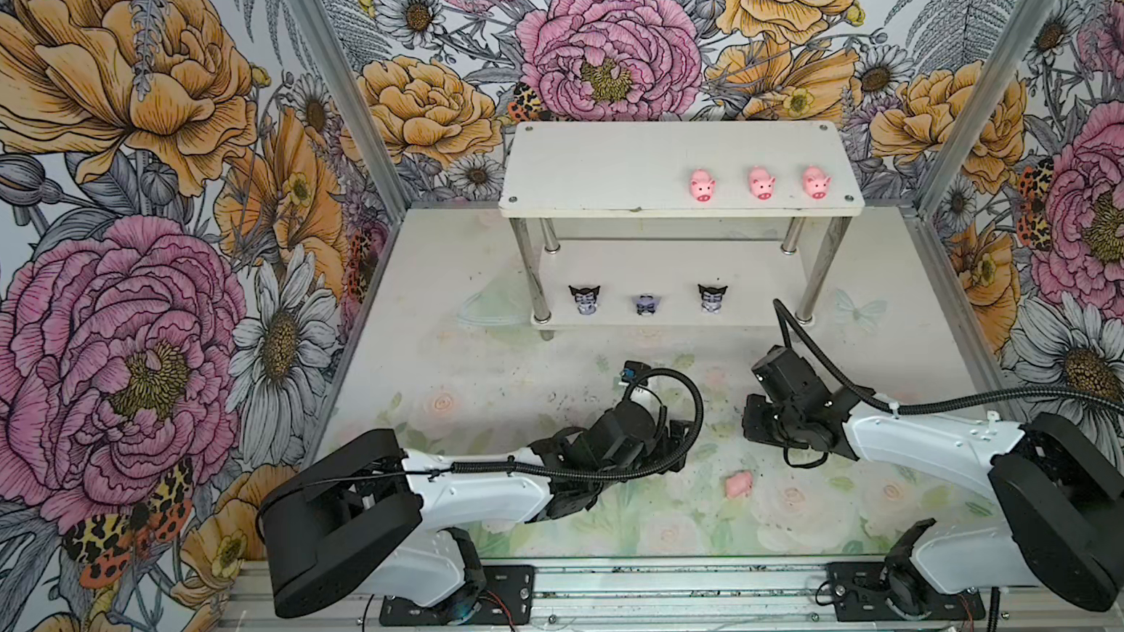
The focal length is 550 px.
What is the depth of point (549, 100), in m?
1.06
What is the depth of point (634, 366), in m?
0.76
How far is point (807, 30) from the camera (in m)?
0.97
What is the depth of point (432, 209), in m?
1.25
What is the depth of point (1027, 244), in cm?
96.8
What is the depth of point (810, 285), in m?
0.93
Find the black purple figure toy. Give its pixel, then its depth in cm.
(711, 298), 94.2 cm
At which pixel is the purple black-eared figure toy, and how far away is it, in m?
(586, 304), 0.942 m
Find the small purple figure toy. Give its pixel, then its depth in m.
(645, 306), 0.940 m
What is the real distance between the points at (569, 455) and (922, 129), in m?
0.95
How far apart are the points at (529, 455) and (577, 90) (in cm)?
69.3
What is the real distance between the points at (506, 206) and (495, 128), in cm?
43.1
